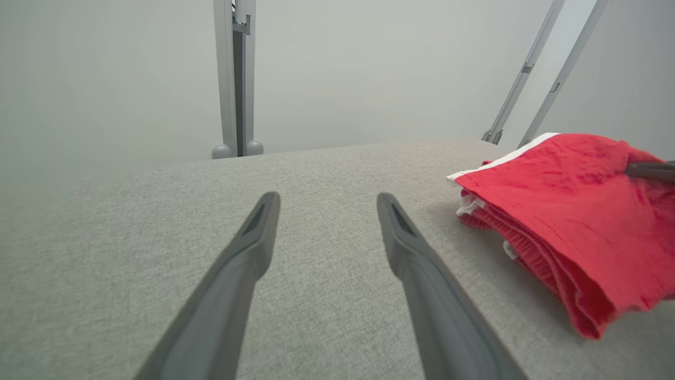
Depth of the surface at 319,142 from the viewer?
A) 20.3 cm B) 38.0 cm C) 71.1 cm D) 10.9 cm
C
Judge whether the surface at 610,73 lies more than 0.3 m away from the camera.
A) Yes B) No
A
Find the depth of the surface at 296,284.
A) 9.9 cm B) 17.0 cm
B
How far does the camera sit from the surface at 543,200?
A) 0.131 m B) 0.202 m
B
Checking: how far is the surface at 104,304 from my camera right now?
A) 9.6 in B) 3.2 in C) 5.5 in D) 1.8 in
C
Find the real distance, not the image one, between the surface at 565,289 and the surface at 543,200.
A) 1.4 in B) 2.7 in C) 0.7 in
B
